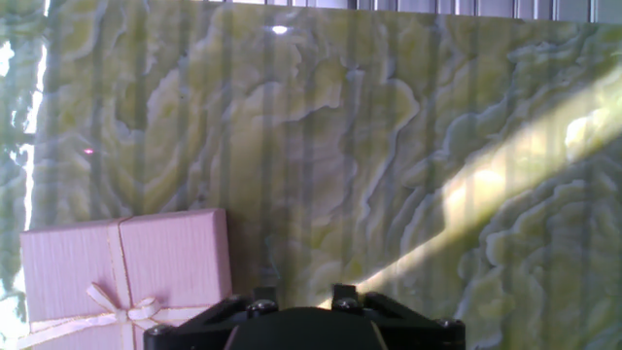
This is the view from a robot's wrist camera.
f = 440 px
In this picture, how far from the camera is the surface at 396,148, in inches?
17 inches

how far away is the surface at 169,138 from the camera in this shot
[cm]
42 centimeters

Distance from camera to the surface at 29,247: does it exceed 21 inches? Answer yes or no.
no

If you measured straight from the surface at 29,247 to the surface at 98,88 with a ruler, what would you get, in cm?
16 centimeters

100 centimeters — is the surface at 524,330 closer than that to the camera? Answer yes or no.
yes

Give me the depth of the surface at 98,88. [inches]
16 inches

